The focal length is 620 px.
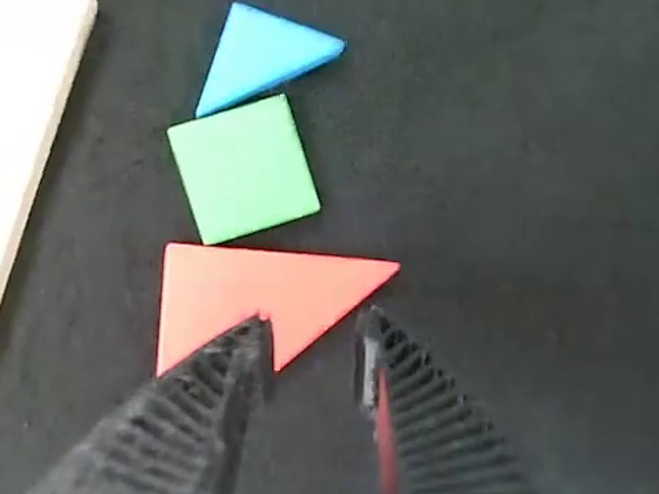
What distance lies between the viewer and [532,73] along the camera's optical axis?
194 mm

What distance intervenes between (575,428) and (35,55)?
20.0cm

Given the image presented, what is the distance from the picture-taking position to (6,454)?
18.7cm

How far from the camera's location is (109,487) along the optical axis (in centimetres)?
8.4

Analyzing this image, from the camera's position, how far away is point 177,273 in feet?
0.594

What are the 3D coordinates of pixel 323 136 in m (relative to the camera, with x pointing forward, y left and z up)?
(0.189, 0.002, 0.034)

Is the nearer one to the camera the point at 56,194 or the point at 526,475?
the point at 526,475

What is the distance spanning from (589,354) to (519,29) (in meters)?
0.104

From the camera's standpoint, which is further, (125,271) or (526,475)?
(125,271)

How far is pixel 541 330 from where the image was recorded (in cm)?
19.9

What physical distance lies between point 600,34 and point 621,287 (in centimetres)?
7.9

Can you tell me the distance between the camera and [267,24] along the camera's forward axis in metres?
0.179

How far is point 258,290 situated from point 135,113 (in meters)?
0.064

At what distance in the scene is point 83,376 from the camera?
0.617 ft

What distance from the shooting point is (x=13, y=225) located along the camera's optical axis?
181 millimetres

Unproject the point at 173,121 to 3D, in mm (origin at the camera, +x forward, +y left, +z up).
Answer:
(185, 46, 37)

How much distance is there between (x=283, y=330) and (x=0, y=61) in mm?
112

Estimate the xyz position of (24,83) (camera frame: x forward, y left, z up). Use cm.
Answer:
(17.8, 8.8, 4.7)

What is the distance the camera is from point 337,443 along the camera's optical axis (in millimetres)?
197

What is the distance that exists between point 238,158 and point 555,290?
0.351ft

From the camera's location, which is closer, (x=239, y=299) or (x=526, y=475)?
(x=526, y=475)
